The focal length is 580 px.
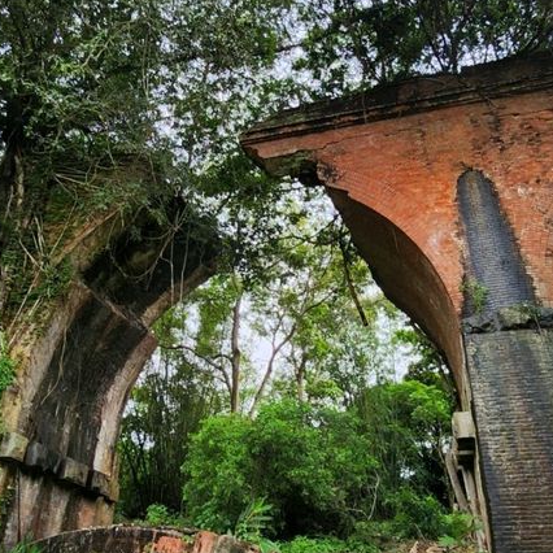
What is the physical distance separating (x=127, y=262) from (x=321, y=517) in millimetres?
5024

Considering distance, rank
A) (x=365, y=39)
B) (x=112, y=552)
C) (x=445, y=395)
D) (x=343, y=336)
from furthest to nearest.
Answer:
1. (x=343, y=336)
2. (x=445, y=395)
3. (x=365, y=39)
4. (x=112, y=552)

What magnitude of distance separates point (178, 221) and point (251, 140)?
73.6 inches

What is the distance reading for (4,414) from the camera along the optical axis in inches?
269

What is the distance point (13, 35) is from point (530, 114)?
22.8 feet

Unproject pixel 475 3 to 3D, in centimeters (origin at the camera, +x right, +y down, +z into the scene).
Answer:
(299, -410, 836)

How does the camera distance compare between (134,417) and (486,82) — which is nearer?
(486,82)

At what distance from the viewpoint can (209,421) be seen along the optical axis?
32.0 feet

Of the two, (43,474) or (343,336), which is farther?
(343,336)

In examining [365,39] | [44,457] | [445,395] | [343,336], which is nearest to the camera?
[44,457]

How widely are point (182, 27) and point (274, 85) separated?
201 cm

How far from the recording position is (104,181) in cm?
852

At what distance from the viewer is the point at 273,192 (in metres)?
10.6

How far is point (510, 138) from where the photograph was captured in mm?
7320

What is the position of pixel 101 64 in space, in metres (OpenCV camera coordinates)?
(-2.52, -3.07, 8.25)

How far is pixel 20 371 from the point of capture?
23.5 ft

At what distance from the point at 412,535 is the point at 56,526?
5.30 meters

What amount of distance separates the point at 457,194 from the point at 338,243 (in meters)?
5.04

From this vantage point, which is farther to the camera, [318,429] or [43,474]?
[318,429]

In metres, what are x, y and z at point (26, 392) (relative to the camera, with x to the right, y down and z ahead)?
(-3.06, 1.41, 7.24)

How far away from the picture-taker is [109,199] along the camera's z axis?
8.06 m

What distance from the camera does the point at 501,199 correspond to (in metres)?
6.89

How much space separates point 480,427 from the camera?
18.6 feet
